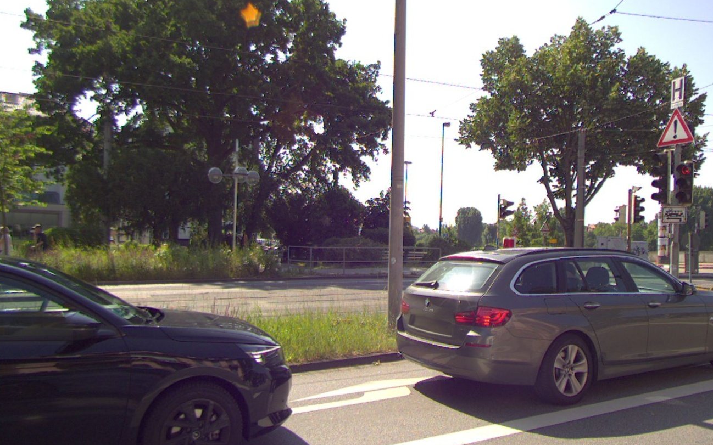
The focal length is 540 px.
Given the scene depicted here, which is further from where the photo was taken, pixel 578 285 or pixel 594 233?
pixel 594 233

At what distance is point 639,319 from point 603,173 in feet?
96.8

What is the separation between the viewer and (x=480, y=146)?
1353 inches

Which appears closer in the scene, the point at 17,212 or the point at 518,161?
the point at 518,161

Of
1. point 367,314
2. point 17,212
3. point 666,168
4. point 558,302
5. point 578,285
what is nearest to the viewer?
point 558,302

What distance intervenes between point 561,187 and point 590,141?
3144 mm

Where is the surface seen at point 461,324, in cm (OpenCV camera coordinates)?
(96, 90, 490)

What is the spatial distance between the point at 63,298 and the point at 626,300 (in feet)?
16.8

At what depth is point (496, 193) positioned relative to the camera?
75.7ft

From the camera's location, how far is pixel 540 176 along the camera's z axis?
111ft

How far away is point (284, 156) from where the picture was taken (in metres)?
44.7

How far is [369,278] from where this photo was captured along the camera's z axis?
18024 millimetres

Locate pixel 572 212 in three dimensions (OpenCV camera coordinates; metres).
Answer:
(11.35, -0.50, 28.00)

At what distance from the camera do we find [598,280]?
19.5ft

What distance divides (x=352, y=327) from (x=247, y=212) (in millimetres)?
38801

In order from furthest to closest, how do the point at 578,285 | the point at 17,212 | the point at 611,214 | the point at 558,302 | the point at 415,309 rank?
the point at 17,212
the point at 611,214
the point at 578,285
the point at 415,309
the point at 558,302

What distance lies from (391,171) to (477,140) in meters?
25.1

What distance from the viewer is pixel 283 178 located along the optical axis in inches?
1735

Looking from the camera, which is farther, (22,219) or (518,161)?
(22,219)

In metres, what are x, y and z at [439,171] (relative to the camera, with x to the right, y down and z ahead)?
(7.49, -4.45, 48.70)

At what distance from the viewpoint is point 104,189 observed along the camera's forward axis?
2487 centimetres

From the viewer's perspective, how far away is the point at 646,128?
29.5m

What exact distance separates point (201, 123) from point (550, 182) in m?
22.1
